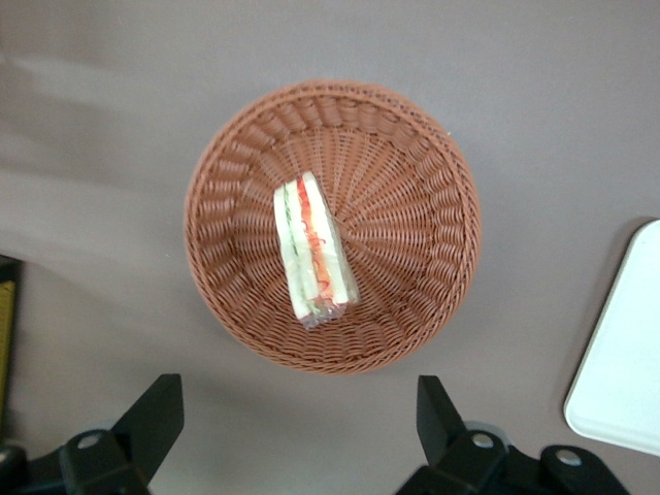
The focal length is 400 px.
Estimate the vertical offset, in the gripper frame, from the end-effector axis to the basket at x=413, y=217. 4.5 cm up
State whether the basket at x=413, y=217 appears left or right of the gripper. right
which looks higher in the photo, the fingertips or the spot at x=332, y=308 the spot at x=332, y=308
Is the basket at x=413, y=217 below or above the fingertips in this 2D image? above
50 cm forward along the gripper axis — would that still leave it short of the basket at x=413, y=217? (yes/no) no
